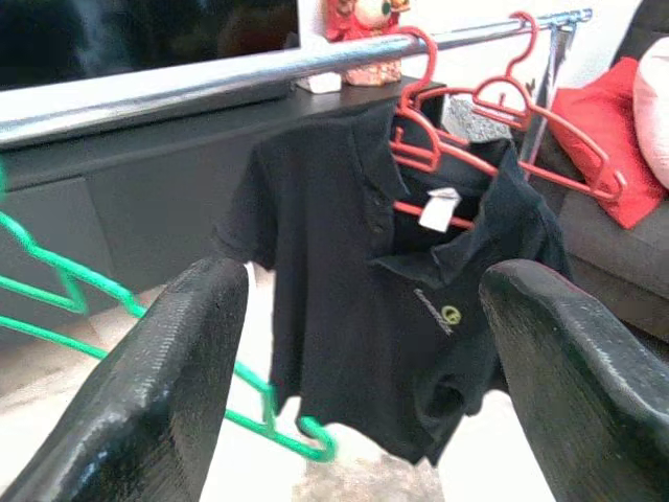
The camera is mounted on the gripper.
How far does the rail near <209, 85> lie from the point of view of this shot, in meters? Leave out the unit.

0.260

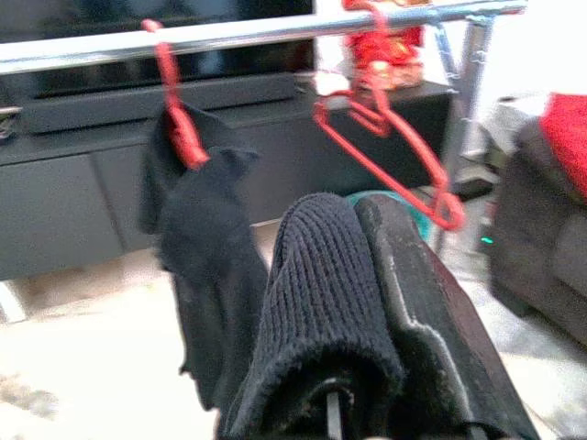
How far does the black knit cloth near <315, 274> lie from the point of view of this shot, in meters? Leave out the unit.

0.062

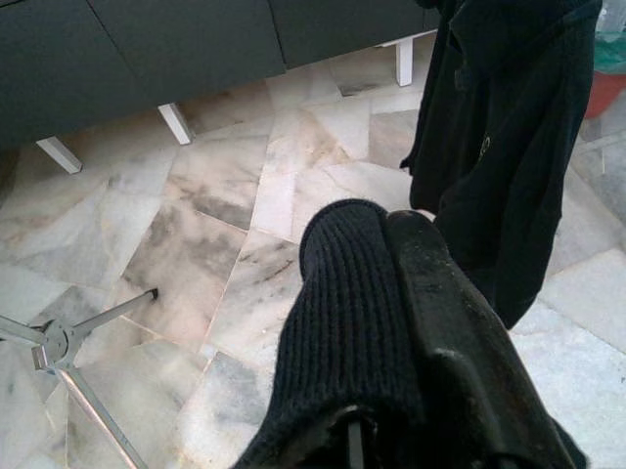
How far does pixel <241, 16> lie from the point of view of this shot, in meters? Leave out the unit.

0.891

